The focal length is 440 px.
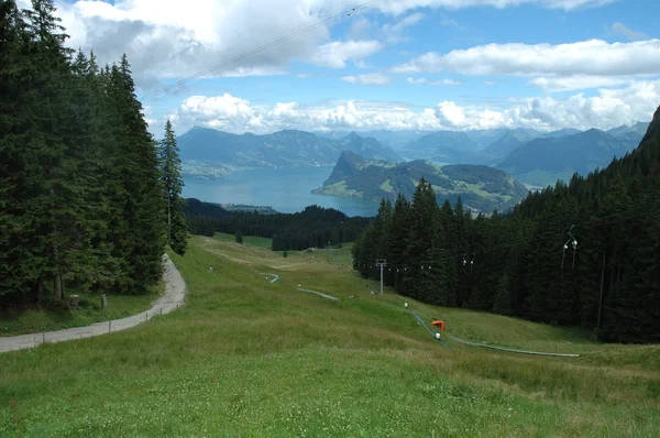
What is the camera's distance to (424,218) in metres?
71.1

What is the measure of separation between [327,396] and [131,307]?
24.2 meters

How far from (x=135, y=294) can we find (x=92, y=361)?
18271 mm

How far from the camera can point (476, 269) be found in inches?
2756

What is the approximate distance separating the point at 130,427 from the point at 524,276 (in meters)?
63.5

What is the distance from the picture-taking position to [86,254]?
2534cm

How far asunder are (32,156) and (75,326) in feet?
33.2

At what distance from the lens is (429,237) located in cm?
6988

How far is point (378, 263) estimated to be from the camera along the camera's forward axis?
71375 mm

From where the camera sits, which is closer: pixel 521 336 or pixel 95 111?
pixel 95 111

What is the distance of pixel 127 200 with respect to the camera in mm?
33875

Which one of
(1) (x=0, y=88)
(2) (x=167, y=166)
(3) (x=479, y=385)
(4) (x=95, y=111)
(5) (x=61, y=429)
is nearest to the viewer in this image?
(5) (x=61, y=429)

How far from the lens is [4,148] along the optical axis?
797 inches

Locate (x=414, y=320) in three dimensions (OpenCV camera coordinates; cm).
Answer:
(799, 966, 4147)

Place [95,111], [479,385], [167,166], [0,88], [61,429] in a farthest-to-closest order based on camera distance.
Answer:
1. [167,166]
2. [95,111]
3. [0,88]
4. [479,385]
5. [61,429]

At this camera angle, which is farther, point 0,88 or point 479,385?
point 0,88

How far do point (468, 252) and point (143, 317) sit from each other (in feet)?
181

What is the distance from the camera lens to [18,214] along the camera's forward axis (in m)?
21.9

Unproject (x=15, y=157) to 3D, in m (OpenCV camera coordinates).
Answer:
(-15.20, -2.96, 21.14)

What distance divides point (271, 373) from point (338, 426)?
24.3 ft

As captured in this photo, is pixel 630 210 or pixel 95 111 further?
pixel 630 210

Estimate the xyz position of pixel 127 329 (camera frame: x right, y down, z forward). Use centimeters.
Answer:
(-1165, 635, 2508)

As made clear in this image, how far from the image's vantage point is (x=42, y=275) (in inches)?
918
